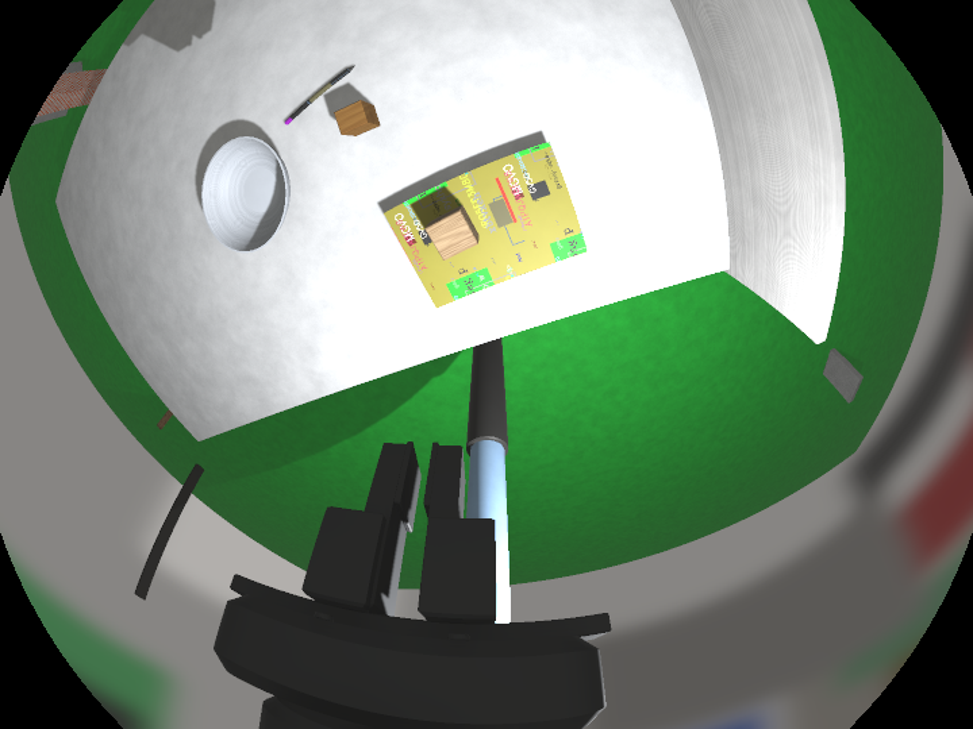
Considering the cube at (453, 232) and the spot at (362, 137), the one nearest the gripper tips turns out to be the cube at (453, 232).
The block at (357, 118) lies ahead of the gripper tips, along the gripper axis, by 12 inches.
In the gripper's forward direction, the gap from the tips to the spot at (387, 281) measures 15 inches.
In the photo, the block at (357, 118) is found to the left of the gripper.
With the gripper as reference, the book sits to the right.
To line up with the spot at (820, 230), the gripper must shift right.
